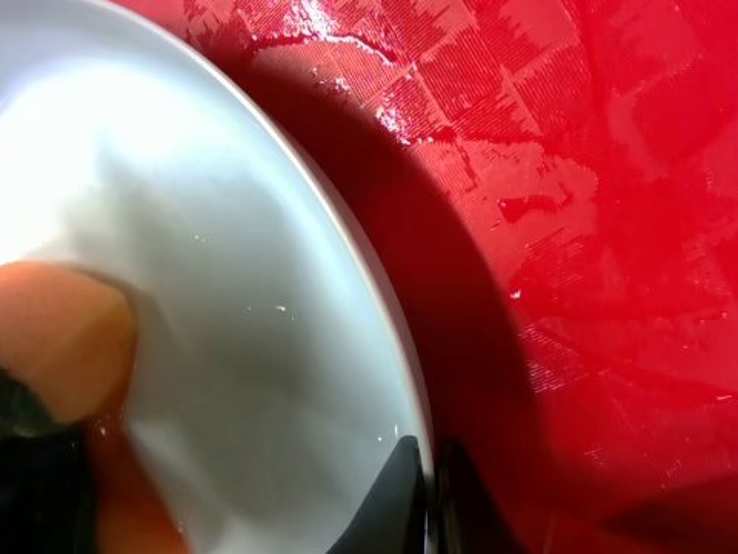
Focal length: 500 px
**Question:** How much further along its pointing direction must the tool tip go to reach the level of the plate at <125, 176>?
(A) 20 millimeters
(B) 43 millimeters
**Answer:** B

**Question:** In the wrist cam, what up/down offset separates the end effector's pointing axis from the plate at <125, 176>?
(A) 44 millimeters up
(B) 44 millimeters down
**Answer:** A

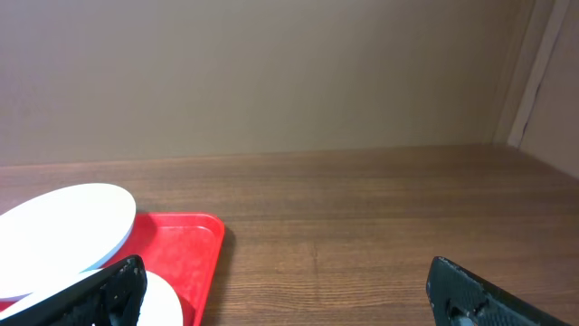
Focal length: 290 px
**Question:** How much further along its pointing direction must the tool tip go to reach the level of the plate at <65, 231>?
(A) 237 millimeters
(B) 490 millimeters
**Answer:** A

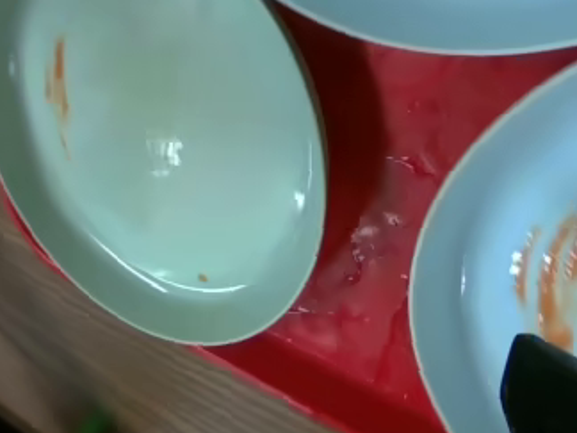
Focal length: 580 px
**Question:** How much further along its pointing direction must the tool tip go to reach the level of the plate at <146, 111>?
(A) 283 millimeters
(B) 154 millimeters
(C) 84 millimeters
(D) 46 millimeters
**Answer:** B

